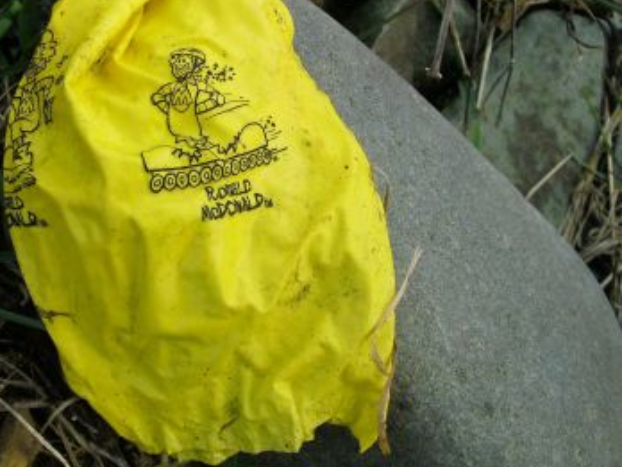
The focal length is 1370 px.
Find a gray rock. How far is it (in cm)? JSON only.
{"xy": [542, 106], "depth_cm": 71.9}
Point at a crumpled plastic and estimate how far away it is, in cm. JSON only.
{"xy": [197, 208], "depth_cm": 46.3}
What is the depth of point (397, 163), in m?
0.547
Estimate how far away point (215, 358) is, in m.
0.463
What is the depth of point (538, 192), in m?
0.699
